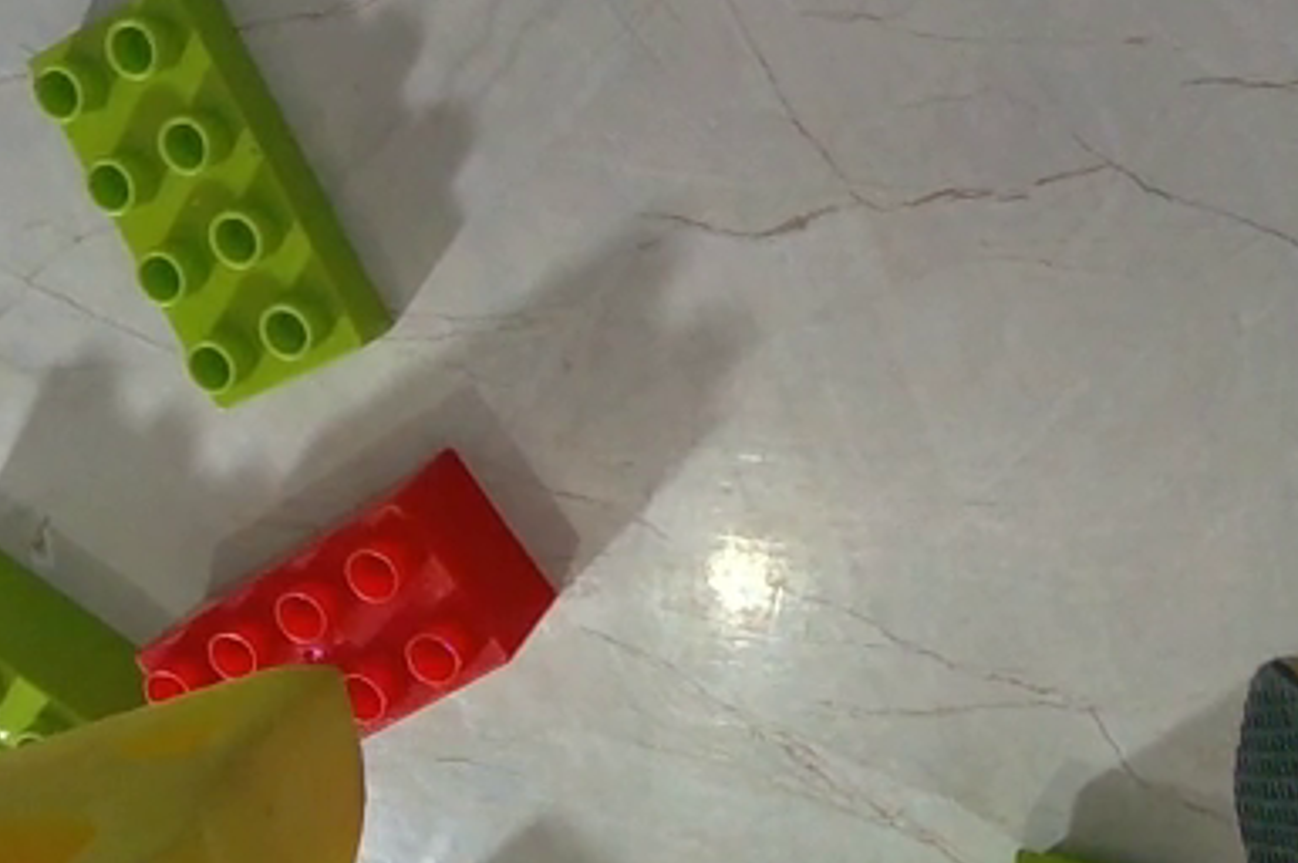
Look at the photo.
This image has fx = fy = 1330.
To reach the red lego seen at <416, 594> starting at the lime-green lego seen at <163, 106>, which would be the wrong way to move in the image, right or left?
Left.
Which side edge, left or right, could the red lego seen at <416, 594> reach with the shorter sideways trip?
Left.
